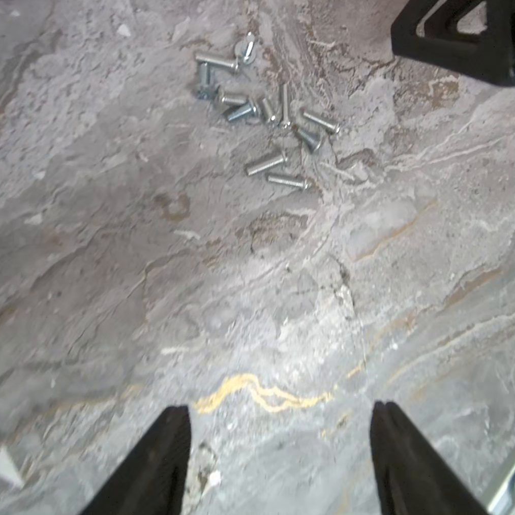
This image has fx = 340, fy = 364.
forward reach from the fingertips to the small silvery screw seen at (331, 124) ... 12.4 centimetres
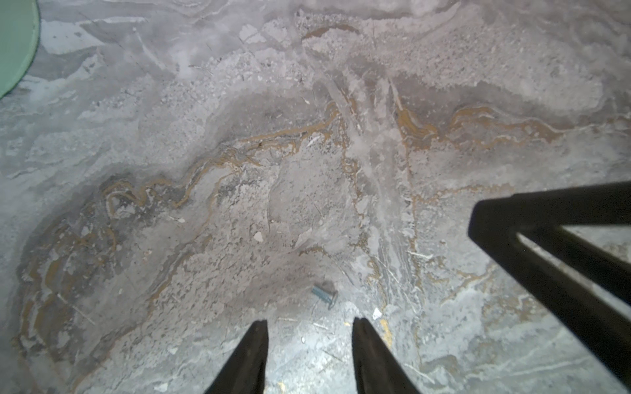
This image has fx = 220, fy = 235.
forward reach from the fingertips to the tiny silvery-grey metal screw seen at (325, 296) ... 3.0 centimetres
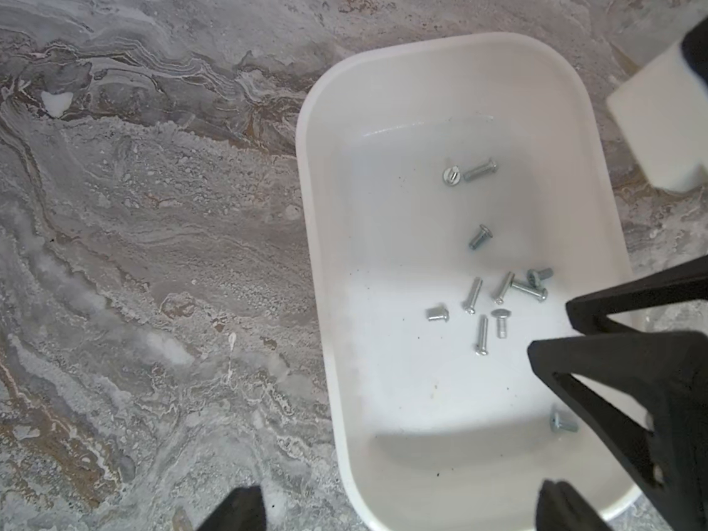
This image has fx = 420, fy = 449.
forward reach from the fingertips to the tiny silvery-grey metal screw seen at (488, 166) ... 21.8 centimetres
